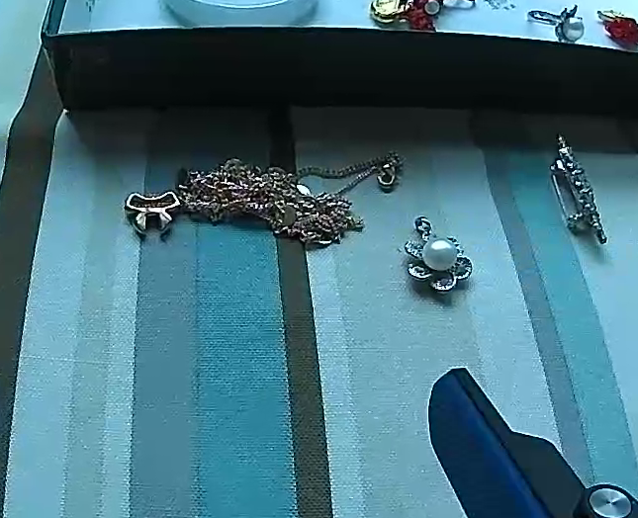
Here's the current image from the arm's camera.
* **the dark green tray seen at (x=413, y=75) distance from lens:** 8.2 inches
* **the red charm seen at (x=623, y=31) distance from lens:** 10.4 inches
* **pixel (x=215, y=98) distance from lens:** 8.1 inches
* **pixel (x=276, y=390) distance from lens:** 6.2 inches
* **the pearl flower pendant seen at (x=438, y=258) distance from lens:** 7.1 inches
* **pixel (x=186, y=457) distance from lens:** 5.7 inches
